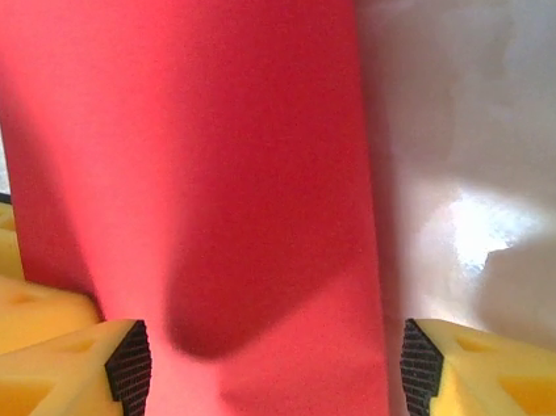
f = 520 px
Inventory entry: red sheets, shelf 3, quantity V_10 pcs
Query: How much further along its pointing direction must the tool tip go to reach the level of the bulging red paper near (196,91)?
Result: Around 0.022 m.
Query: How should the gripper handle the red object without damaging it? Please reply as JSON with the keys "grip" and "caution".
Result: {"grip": "close gently on its edges with light pressure", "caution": "it looks thin, so squeezing hard could crease or tear it"}
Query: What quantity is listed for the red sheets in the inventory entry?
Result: The listed quantity is V_10 pcs.
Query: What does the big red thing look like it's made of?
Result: It seems to be made of paper or thin card.
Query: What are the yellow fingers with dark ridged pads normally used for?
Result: They are normally used for gripping and picking up objects.
